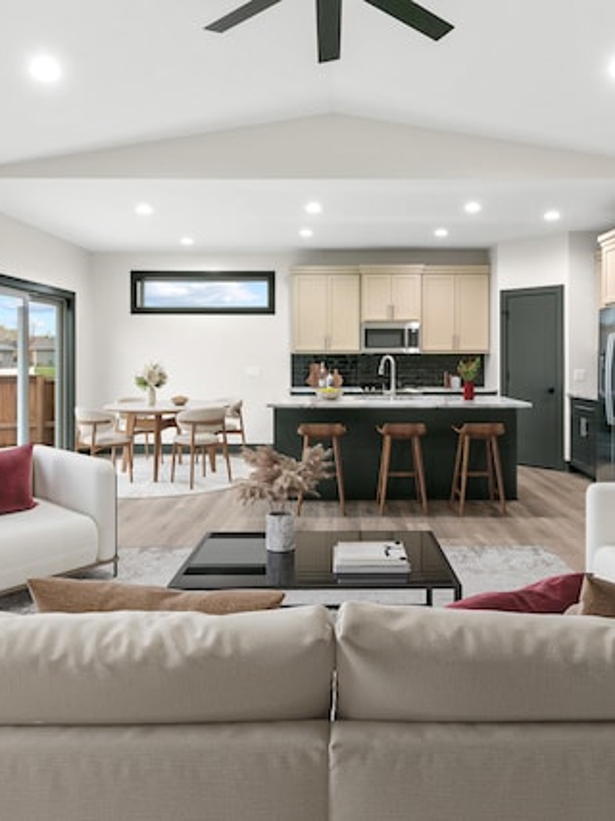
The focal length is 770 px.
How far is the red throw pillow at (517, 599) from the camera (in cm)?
150.1
